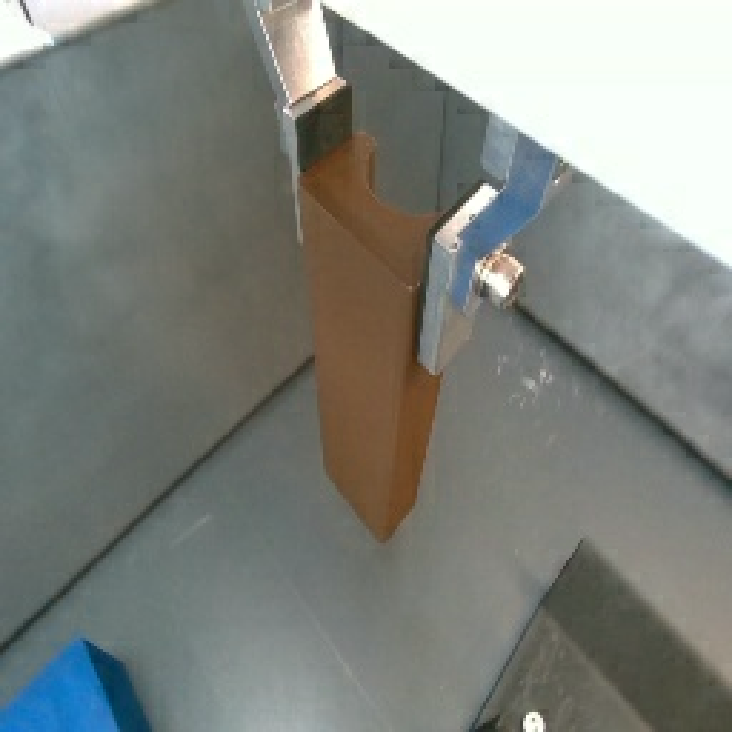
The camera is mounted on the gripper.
closest to cam between the point at column 521, row 38 and the point at column 67, row 378?
Answer: the point at column 521, row 38
Report the depth value at the point at column 541, row 52. [mm]
Answer: 73 millimeters
how far away is the point at column 21, row 224 from the point at column 258, row 301
[mm]
Answer: 144 millimeters
